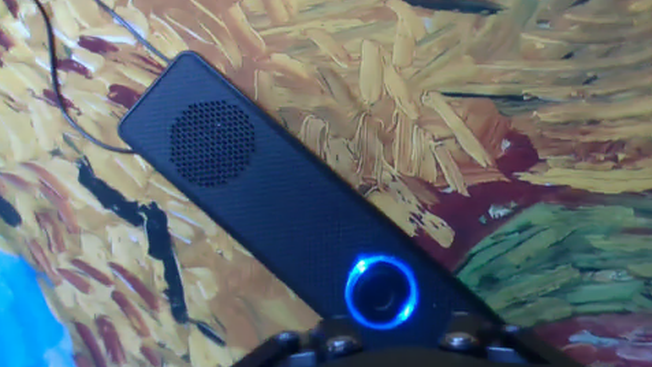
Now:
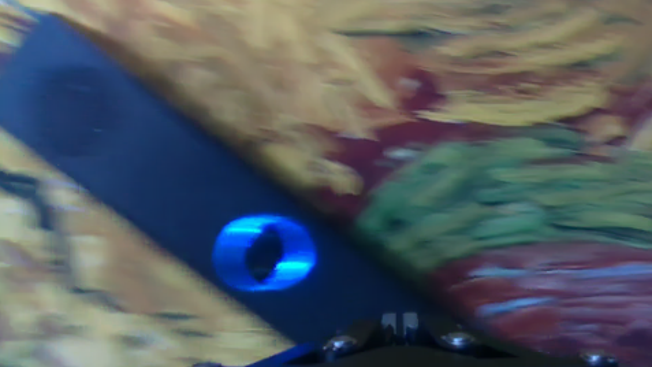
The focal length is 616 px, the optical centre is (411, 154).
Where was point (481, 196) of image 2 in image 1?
[576, 261]
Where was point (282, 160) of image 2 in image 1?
[385, 210]
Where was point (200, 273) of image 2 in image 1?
[308, 307]
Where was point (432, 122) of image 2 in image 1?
[527, 184]
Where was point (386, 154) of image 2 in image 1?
[482, 211]
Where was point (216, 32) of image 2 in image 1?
[330, 85]
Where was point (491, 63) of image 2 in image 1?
[586, 131]
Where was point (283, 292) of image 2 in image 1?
[387, 334]
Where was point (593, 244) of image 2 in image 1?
out of view
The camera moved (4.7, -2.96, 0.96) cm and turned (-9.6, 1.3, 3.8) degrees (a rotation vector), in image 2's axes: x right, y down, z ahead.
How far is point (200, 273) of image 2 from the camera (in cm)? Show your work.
Match in image 1: (308, 307)
Lens distortion: small
Corrected for the turn = (308, 307) rotated by (9.6, -1.3, -3.8) degrees = (303, 208)
Disparity in x = 303 - 200 = 103 px
Pixels from centre = 303 - 411 = -108 px
Depth = (focal length * move right - pixels from centre * move ahead) / disparity = (616 * 4.7 - (-108) * 0.96) / 103 = (2895.2 - (-103.68)) / 103 = 2998.88 / 103 = 29.1 cm
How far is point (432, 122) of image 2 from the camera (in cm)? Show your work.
Match in image 1: (527, 184)
Lens distortion: small
Corrected for the turn = (527, 184) rotated by (9.6, -1.3, -3.8) degrees = (512, 73)
Disparity in x = 512 - 432 = 80 px
Pixels from centre = 512 - 411 = 101 px
Depth = (focal length * move right - pixels from centre * move ahead) / disparity = (616 * 4.7 - 101 * 0.96) / 80 = (2895.2 - 96.96) / 80 = 2798.24 / 80 = 35.0 cm
